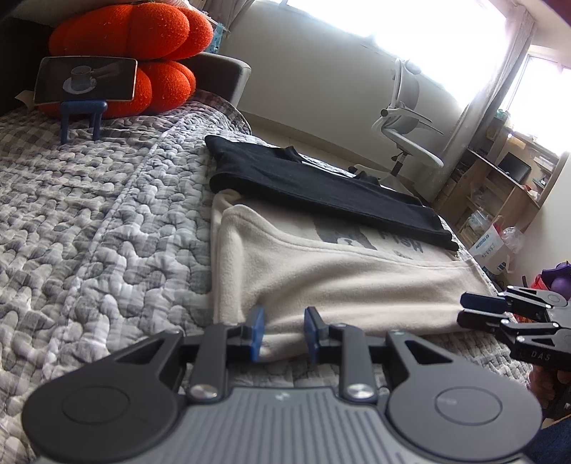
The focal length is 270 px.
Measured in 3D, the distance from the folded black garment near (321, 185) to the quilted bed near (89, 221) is 0.282 metres.
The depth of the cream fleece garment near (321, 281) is 0.207 metres.
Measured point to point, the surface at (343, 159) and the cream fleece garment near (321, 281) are 2.277 metres apart.
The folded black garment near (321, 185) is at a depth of 0.350 metres.
